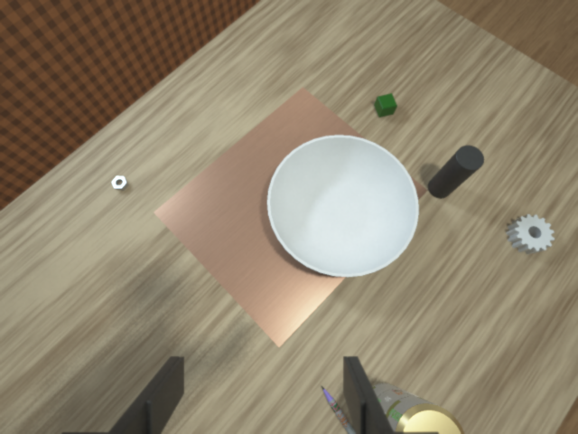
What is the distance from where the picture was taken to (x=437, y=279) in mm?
429

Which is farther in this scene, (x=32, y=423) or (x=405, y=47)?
(x=405, y=47)

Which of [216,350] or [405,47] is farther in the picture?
[405,47]

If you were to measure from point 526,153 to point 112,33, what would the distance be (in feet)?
2.249

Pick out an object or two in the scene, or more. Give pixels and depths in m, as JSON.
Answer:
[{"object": "can", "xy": [414, 412], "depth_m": 0.265}, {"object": "gear", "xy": [536, 231], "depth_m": 0.437}, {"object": "bowl", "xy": [342, 205], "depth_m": 0.454}, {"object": "cylinder", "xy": [456, 171], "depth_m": 0.396}, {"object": "cube", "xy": [385, 105], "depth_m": 0.482}, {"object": "nut", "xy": [118, 181], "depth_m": 0.466}]

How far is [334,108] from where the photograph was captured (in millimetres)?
506

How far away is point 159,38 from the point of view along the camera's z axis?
70.4cm

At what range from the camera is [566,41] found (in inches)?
54.73

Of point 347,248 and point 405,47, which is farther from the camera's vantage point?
point 405,47

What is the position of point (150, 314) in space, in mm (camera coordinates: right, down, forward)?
(-161, 113, 416)

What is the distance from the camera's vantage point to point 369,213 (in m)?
0.450

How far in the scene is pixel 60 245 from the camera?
44.1 centimetres

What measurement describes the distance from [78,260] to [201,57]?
33.3cm

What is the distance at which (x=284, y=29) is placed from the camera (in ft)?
1.808

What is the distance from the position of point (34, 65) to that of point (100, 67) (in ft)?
0.365

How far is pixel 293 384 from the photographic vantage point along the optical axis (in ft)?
1.287

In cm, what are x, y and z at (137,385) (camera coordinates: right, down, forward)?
(-16.6, 18.5, 39.1)

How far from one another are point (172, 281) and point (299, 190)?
19.0 cm
